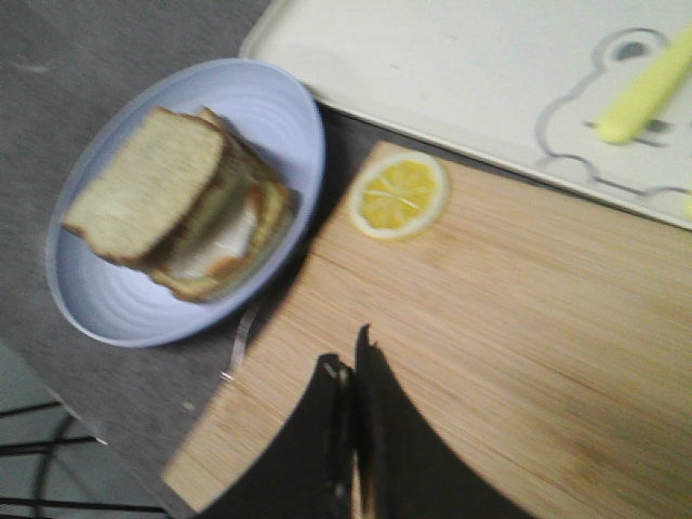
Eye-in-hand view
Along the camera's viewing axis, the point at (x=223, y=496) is 0.066m out.
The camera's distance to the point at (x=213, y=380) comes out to 0.337m.
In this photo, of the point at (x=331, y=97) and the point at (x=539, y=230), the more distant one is the point at (x=331, y=97).
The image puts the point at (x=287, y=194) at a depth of 0.345m.
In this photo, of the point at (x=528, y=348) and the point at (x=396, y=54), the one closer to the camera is the point at (x=528, y=348).
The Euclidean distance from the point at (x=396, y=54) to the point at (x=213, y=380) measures 0.253m.
